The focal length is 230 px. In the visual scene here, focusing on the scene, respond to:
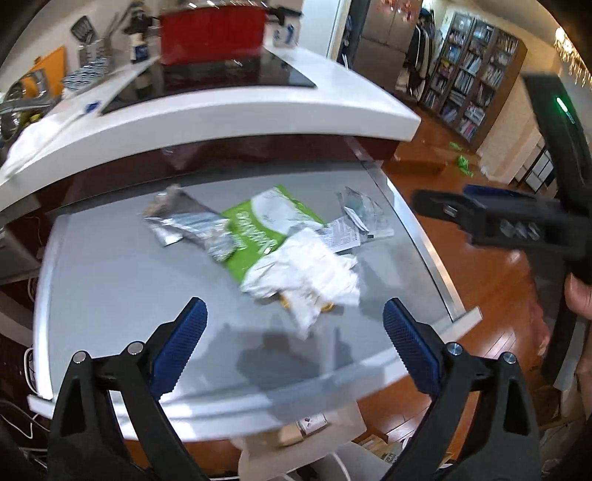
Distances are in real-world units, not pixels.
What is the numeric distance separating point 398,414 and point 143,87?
4.218 feet

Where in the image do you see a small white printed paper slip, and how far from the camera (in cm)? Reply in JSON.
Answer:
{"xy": [342, 236], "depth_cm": 27.0}

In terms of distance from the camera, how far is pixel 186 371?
0.535 feet

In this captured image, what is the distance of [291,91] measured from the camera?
0.762ft

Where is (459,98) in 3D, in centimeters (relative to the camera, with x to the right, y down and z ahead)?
(229.9, -198.1, 202.9)

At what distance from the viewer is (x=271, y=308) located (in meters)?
0.21

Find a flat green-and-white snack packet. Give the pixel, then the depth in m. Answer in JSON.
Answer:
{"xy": [266, 218], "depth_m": 0.248}

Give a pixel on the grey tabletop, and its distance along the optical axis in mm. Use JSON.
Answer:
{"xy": [110, 281], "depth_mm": 192}

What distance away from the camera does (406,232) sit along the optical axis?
295 millimetres

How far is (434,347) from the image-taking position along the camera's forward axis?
0.07 meters

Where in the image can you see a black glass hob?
(229, 81)

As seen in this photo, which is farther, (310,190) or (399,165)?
(399,165)

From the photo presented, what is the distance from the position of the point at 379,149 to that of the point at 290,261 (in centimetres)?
25.2

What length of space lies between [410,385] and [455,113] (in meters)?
3.33

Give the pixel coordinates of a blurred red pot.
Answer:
[212,35]

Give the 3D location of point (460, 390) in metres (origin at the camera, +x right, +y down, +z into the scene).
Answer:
(0.051, 0.045, 0.044)

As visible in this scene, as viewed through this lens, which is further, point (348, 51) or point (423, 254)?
point (348, 51)

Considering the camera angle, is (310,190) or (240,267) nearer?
(240,267)

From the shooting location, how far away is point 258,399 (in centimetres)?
16.1

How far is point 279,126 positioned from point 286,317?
0.20 metres

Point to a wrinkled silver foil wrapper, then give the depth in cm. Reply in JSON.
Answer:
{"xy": [184, 221], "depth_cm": 21.4}

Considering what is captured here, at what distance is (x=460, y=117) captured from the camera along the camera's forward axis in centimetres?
212.9

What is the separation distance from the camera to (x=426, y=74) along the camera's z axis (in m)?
2.15
